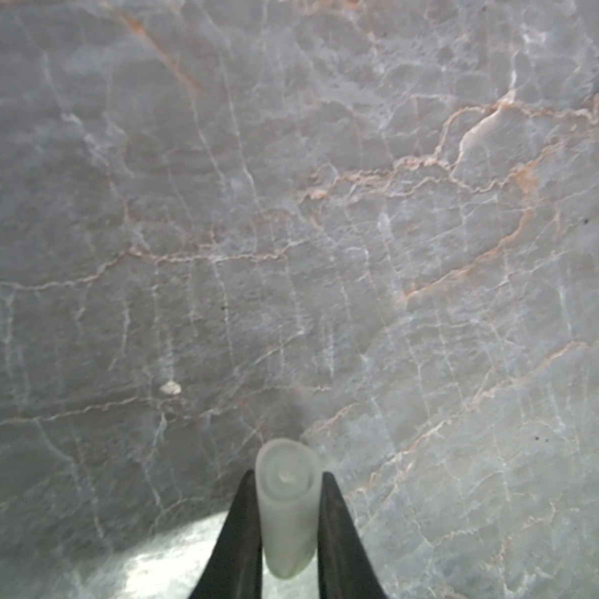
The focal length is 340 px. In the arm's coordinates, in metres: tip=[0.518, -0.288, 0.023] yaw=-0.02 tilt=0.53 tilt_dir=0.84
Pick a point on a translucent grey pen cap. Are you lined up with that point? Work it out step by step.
Translucent grey pen cap: pixel (295, 516)
Where the gripper would land: (277, 471)
Gap right in the picture ≈ -0.001 m
Gap up in the picture ≈ -0.002 m
Picture right, in the arm's axes = (cos(yaw), sin(yaw)) = (cos(-0.02), sin(-0.02)) = (1.000, -0.020)
Picture up, in the arm's axes = (-sin(yaw), cos(yaw)) = (0.020, 1.000)
Move = gap right × picture right + gap up × picture up = -0.001 × (1.000, -0.020) + (-0.002) × (0.020, 1.000) = (-0.001, -0.002) m
New position = tip + move = (0.518, -0.288) + (-0.001, -0.002) = (0.517, -0.290) m
Length of the move = √((-0.001)² + (-0.002)²) = 0.002 m
Lined up (within 0.02 m)? 0.002 < 0.02, so yes
